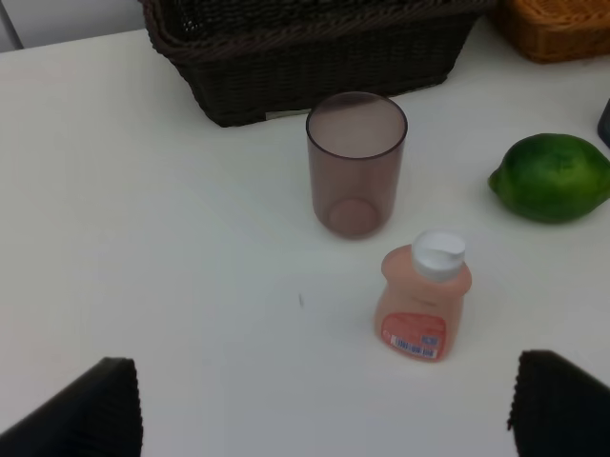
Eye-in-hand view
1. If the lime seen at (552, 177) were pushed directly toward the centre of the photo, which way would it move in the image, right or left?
Left.
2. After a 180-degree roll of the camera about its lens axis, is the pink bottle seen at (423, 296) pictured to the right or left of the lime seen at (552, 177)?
Right.
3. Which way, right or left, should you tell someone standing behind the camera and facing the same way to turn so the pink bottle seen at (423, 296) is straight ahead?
Right.
